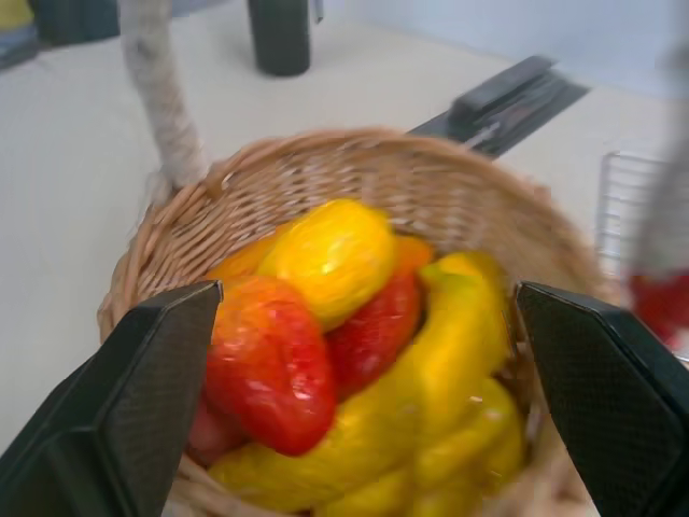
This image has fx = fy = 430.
<question>How wide is the lemon located at (328, 253) where the fingers would close on it? I need it in mm. Reply in plain English.</question>
<answer>My estimate is 51 mm.</answer>
<question>Nearer to camera: the lemon located at (328, 253), or the red fruit located at (270, 367)? Reply in plain English.</question>
<answer>The red fruit, I think.</answer>
